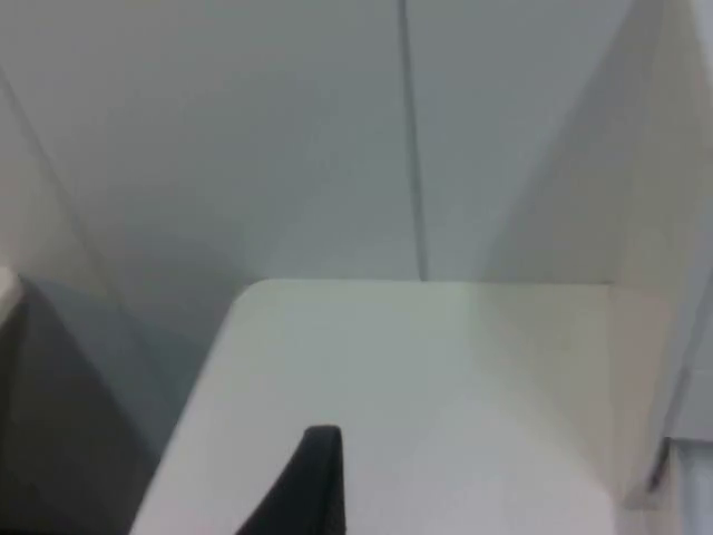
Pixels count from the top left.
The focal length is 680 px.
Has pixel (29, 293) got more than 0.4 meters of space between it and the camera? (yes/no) Yes.
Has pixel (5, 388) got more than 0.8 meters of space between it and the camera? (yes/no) Yes.
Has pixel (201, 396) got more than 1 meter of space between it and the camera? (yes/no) No.
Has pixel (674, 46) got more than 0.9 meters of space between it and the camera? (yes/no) No.
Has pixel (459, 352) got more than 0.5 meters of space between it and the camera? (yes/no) Yes.
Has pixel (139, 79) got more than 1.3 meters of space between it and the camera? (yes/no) No.
